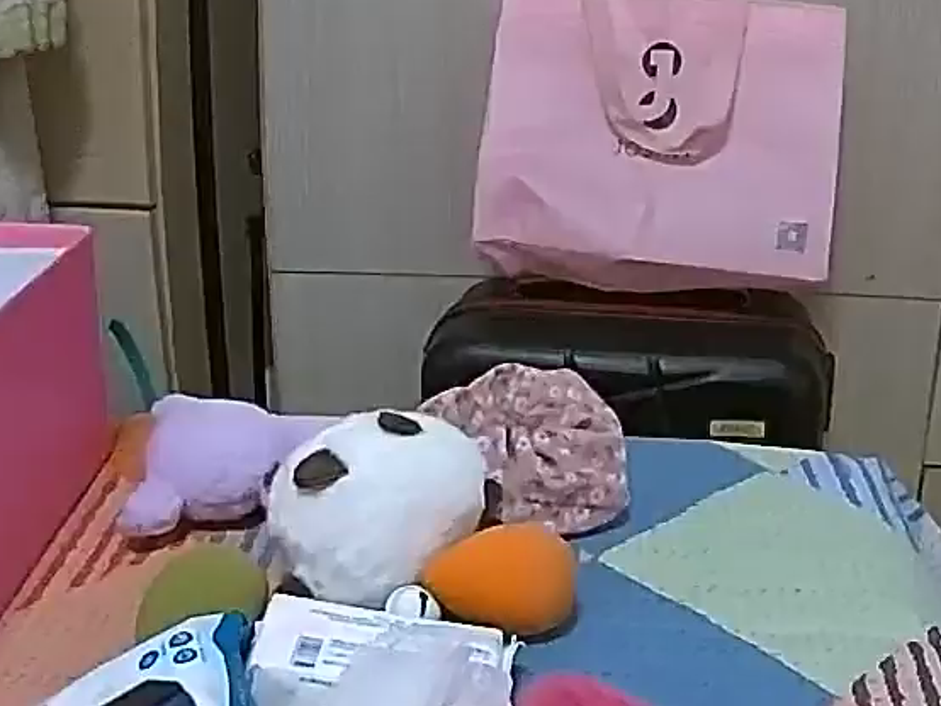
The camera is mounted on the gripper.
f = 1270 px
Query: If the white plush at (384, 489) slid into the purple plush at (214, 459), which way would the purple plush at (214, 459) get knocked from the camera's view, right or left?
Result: Left.
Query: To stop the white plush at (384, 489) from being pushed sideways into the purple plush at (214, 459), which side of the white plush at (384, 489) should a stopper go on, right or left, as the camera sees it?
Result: Left.
